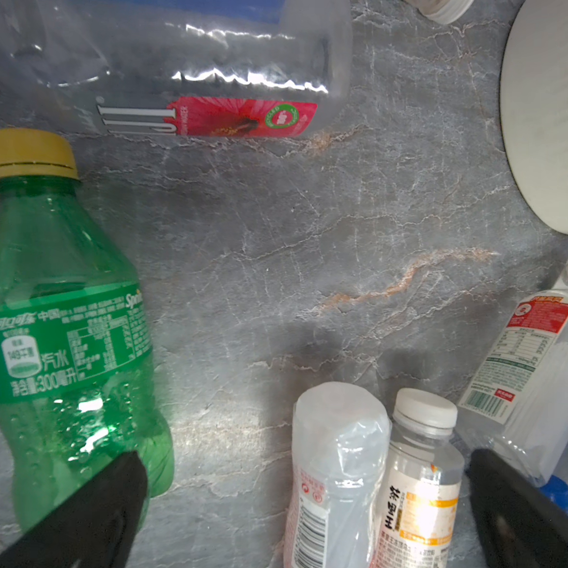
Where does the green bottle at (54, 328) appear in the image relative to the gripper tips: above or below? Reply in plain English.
In the image, the green bottle at (54, 328) is above the gripper tips.

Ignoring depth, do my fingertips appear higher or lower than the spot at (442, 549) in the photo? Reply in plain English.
In the photo, the fingertips appear higher than the spot at (442, 549).

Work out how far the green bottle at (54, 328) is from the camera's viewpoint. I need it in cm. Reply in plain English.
In this image, the depth of the green bottle at (54, 328) is roughly 11.9 cm.

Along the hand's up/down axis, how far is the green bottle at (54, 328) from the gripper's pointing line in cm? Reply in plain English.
Seen from the wrist camera, the green bottle at (54, 328) sits off the gripper axis vertically, at 2.2 cm up.

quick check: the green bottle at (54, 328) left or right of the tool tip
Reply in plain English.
With the gripper as reference, the green bottle at (54, 328) sits to the left.

